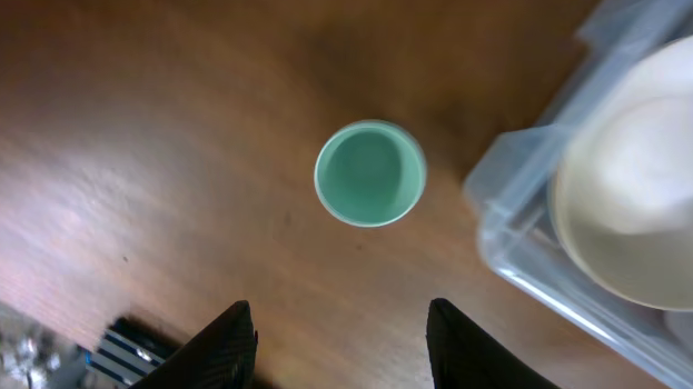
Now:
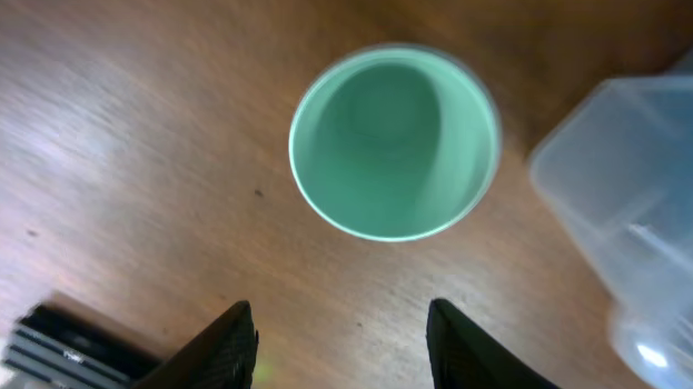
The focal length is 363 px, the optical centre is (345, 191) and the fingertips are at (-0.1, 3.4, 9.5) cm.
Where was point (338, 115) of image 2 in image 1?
[341, 161]
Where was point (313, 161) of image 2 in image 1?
[329, 186]
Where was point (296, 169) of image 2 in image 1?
[319, 188]
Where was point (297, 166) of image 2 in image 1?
[320, 186]
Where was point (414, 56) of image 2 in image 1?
[380, 127]
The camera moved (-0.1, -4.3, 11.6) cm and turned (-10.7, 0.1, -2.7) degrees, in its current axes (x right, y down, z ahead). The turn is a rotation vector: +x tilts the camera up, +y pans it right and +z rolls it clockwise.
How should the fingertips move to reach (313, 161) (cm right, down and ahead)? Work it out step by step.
Same point in image 1: (329, 186)
Lens distortion: small
With the camera's turn undone = (329, 186) rotated by (10.7, -0.1, 2.7) degrees = (330, 116)
Parallax in y = 116 − 161 = -45 px
Pixels from centre = 116 − 191 = -75 px
Depth = (focal length × move down − pixels from centre × move ahead) / parallax = (363 × (-4.3) − (-75) × 11.6) / (-45) = (-1560.9 − (-870)) / (-45) = -690.9 / (-45) = 15.4 cm
Right of the camera = (x − centre x) × depth / focal length = (313 − 345) × 15.4 / 363 = -1.4 cm
Down from the camera = (y − centre y) × depth / focal length = (161 − 191) × 15.4 / 363 = -1.3 cm
From the fingertips = (right, down, depth) − fingertips = (-1.4, -1.3, 15.4) − (-0.1, 3.4, 9.5) = (-1.3, -4.7, 5.9) cm
Between the fingers? no
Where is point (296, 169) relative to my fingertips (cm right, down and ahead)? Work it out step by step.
Same point in image 1: (319, 188)
Lens distortion: small
With the camera's turn undone = (319, 188) rotated by (10.7, -0.1, 2.7) degrees = (320, 118)
Parallax in y = 118 − 169 = -51 px
Pixels from centre = 118 − 191 = -73 px
Depth = (focal length × move down − pixels from centre × move ahead) / parallax = (363 × (-4.3) − (-73) × 11.6) / (-51) = (-1560.9 − (-846.8)) / (-51) = -714.1 / (-51) = 14.0 cm
Right of the camera = (x − centre x) × depth / focal length = (296 − 345) × 14.0 / 363 = -1.9 cm
Down from the camera = (y − centre y) × depth / focal length = (169 − 191) × 14.0 / 363 = -0.8 cm
From the fingertips = (right, down, depth) − fingertips = (-1.9, -0.8, 14.0) − (-0.1, 3.4, 9.5) = (-1.8, -4.2, 4.5) cm
Between the fingers? no
